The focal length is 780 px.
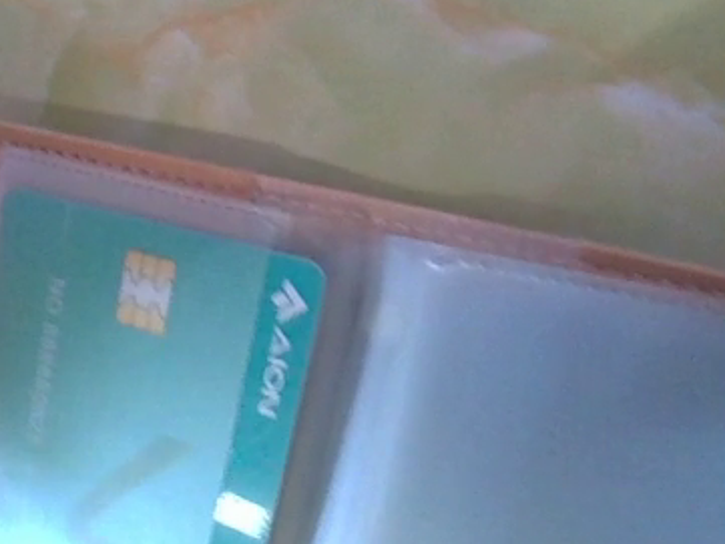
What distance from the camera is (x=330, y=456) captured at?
114 millimetres

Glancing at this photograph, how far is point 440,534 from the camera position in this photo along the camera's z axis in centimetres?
11.0

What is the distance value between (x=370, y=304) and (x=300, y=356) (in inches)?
0.51

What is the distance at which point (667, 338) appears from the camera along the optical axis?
0.338ft

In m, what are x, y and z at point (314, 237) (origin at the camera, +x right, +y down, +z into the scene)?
(-0.007, -0.005, 0.114)

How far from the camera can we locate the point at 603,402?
105 millimetres

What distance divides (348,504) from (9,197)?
75 millimetres

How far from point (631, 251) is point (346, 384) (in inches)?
1.64

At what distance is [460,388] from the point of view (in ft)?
0.359

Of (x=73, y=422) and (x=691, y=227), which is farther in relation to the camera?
(x=73, y=422)

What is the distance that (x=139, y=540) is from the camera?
121 mm

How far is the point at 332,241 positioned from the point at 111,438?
4.9 centimetres

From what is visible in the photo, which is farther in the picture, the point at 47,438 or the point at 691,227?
the point at 47,438

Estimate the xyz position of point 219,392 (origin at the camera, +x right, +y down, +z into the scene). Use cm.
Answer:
(-2.2, 1.8, 11.7)

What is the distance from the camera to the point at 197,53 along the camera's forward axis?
0.384ft

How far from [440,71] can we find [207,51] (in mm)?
35

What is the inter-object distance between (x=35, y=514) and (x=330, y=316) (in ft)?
0.209

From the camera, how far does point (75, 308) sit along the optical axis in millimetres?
123

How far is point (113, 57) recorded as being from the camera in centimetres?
12.0

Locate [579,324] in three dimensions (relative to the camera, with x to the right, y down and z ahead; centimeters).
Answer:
(2.8, 0.7, 10.6)
